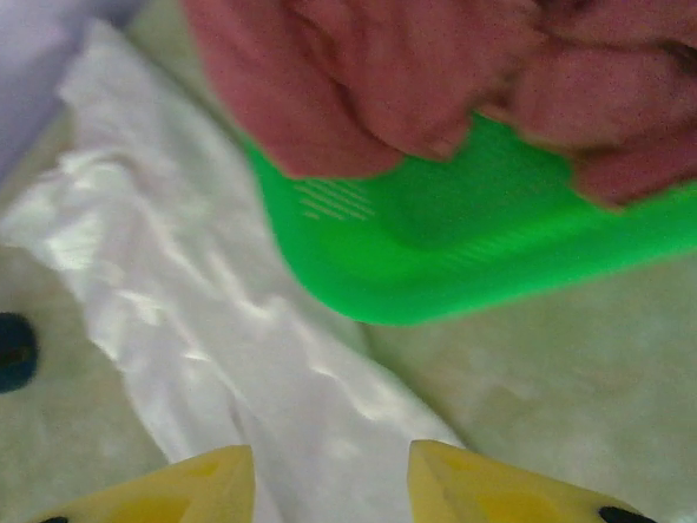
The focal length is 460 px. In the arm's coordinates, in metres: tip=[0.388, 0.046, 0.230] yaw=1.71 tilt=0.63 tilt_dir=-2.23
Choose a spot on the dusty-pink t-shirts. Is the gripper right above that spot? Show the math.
Dusty-pink t-shirts: pixel (413, 71)
Spot straight below the gripper: (489, 340)
Offset right in the picture ≈ -0.033 m
Offset up in the picture ≈ 0.161 m
Picture right, in the arm's axes = (cos(yaw), sin(yaw)) = (cos(1.71), sin(1.71)) = (-0.139, 0.990)
Picture up, in the arm's axes = (-sin(yaw), cos(yaw)) = (-0.990, -0.139)
Move = offset right × picture right + offset up × picture up = -0.033 × (-0.139, 0.990) + 0.161 × (-0.990, -0.139) = (-0.155, -0.055) m
Target = tip + move = (0.388, 0.046) + (-0.155, -0.055) = (0.233, -0.009) m
Length of the move = √((-0.155)² + (-0.055)²) = 0.164 m
Lined up (within 0.02 m)? 0.164 ≥ 0.02, so no
